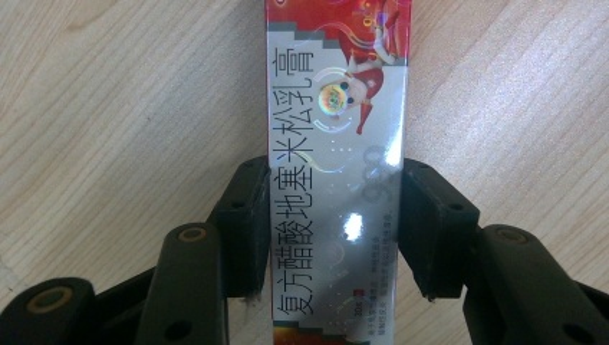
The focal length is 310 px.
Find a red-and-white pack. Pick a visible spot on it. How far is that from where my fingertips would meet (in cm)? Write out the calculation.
Where the fingertips would meet: pixel (330, 193), depth ≈ 11.4 cm
Red-and-white pack: pixel (336, 48), depth ≈ 8.2 cm
Ahead = object depth - fingertip depth = 8.2 - 11.4 = -3.2 cm
Right of the fingertips ≈ -0.1 cm
Down from the fingertips ≈ -4.0 cm
Straight-line distance = √(ahead² + right² + down²) = √((-3.2)² + (-0.1)² + (-4.0)²) = 5.1 cm
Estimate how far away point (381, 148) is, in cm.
8.7
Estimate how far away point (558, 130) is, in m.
0.109
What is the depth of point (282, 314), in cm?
9.7
